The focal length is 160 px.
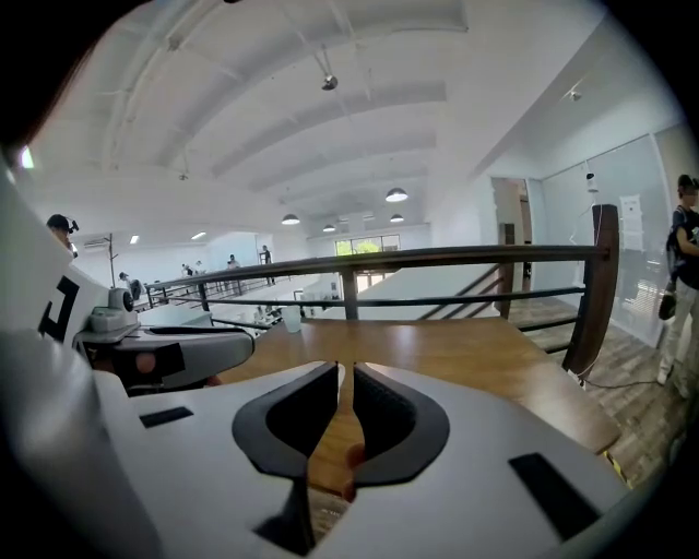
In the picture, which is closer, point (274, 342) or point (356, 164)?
point (274, 342)

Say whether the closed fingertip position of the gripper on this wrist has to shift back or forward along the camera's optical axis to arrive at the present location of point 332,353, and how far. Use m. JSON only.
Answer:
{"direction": "forward", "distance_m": 0.389}

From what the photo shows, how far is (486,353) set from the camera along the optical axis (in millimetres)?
364

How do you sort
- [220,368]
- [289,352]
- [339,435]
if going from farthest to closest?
1. [289,352]
2. [339,435]
3. [220,368]

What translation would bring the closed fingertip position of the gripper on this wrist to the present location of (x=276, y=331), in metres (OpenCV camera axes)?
(-0.298, 0.169, 0.577)

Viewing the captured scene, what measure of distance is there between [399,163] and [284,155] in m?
2.863

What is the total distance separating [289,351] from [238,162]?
433.3 centimetres

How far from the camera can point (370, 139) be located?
2976 millimetres

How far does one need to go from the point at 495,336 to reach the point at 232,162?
15.628 ft

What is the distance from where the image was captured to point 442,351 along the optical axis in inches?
16.69

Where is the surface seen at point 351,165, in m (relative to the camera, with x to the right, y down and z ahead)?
(0.135, -3.017, 3.783)

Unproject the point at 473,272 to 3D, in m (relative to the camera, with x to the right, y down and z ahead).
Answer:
(1.700, -0.117, 1.883)

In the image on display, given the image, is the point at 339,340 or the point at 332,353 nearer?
the point at 332,353

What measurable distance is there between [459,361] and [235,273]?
1241mm

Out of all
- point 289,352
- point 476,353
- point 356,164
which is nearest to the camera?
point 476,353

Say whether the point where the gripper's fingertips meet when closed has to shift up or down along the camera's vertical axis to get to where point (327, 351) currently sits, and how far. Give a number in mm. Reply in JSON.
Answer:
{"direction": "down", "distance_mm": 173}

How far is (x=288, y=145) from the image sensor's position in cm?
285.5

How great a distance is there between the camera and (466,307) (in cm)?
185.1

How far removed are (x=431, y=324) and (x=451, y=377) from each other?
293 mm

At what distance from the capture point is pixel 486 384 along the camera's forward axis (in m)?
0.265

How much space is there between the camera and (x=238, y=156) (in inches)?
105.96

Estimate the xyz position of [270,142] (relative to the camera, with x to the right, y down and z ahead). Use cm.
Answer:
(-155.3, -285.6, 262.6)

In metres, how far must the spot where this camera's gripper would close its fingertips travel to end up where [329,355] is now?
0.419

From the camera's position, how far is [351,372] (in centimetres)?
39.3

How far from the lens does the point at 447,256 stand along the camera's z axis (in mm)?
629

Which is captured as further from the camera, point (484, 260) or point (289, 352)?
point (484, 260)

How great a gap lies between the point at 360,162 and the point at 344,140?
833 mm
